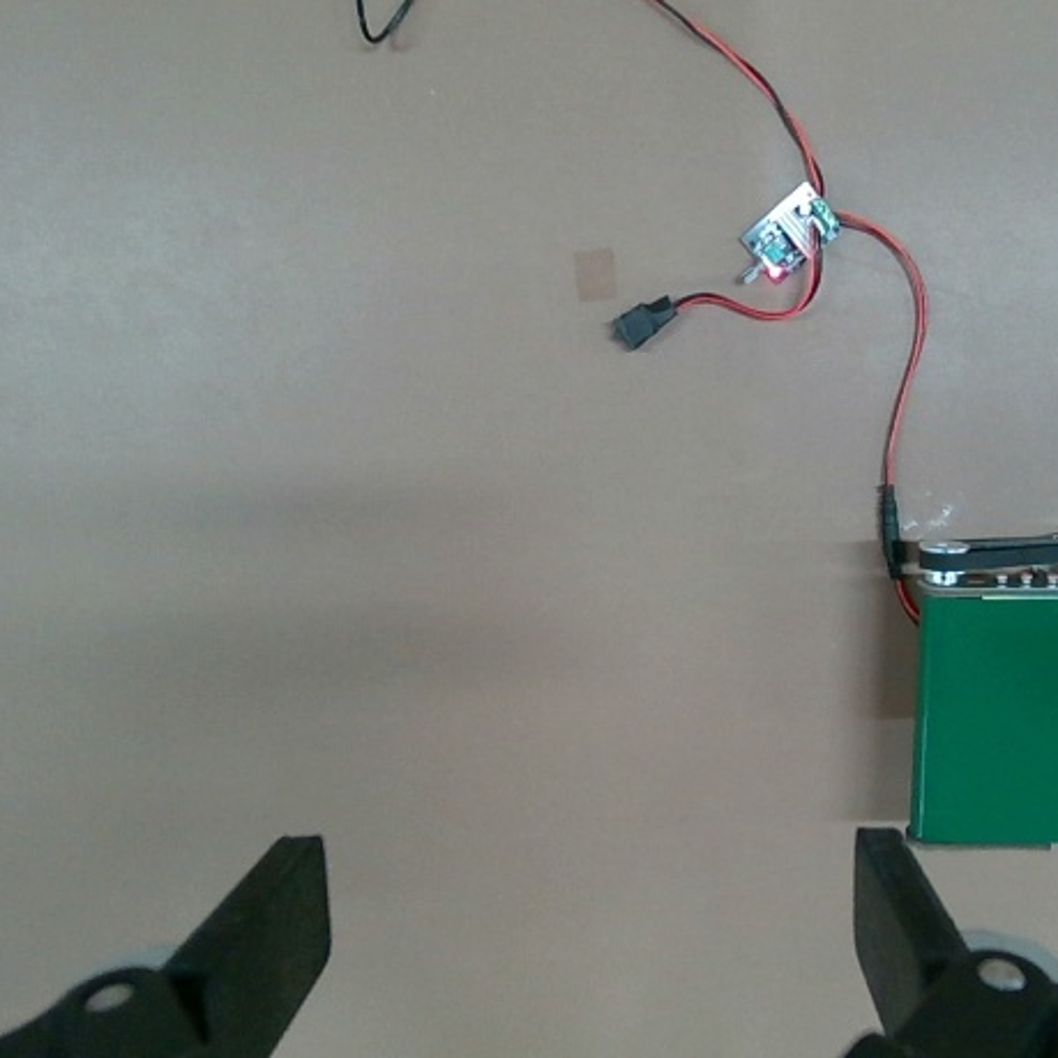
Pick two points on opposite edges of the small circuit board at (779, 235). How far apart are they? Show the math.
True size ≈ 3.4 cm
Endpoints: (764, 217), (801, 262)
Size in the image = √((801 - 764)² + (262 - 217)²) = 58 px
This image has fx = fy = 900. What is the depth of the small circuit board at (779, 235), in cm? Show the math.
Depth = focal length · true size / size in the image = 900 · 3.4 / 58 = 52.8 cm
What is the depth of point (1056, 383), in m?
0.54
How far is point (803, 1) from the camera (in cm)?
50.8
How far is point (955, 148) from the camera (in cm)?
52.0
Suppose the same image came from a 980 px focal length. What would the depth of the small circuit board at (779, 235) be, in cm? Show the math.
Depth = focal length · true size / size in the image = 980 · 3.4 / 58 = 57.4 cm
